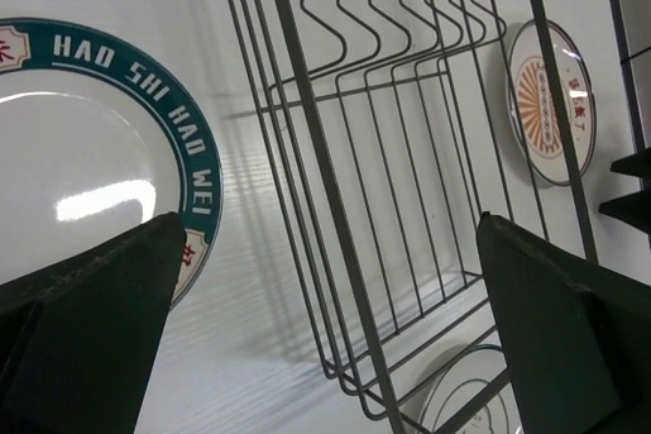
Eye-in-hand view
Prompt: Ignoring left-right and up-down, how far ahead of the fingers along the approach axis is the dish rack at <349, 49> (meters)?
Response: 0.254 m

